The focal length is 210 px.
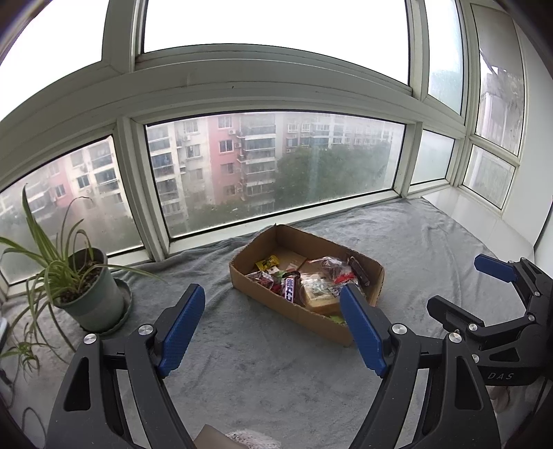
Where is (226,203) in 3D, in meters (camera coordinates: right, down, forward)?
(-0.110, -0.063, 0.504)

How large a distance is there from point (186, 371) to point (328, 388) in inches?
8.34

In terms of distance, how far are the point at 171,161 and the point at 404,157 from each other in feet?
2.56

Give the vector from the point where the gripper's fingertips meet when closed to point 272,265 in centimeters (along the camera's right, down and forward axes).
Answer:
(0.1, 3.8, 30.4)

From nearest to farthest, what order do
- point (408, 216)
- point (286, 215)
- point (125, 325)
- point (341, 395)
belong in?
point (341, 395)
point (125, 325)
point (286, 215)
point (408, 216)

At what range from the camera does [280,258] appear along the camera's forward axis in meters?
0.46

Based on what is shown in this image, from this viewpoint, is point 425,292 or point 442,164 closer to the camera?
point 425,292

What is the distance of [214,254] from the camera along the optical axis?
0.47m

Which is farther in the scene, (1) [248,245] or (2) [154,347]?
(1) [248,245]

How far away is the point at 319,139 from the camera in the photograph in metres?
0.51

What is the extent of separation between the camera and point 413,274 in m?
0.42

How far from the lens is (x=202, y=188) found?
0.46 m

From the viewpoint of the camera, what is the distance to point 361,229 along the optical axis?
1.858ft

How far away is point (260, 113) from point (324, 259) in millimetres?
332

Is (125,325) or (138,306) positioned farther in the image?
(138,306)

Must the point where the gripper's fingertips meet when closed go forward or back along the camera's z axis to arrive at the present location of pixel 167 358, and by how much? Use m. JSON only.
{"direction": "back", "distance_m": 0.065}

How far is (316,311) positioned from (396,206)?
22.73 inches

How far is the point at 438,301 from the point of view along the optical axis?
0.369ft

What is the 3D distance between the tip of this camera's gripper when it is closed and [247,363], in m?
0.22

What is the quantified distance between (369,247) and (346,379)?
0.34m

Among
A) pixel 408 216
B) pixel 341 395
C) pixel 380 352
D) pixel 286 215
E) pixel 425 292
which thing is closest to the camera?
pixel 380 352

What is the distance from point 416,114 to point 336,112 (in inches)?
13.08

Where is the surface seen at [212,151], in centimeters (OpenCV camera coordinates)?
(-12.8, -16.8, 41.9)

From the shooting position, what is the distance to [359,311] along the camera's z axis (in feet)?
0.30

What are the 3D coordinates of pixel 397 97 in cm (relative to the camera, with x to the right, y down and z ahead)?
(36.2, -38.4, 44.8)

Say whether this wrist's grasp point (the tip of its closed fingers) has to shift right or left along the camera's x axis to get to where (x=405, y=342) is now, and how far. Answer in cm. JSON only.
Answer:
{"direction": "right", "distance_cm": 5.4}

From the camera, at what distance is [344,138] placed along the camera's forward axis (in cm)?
54.3
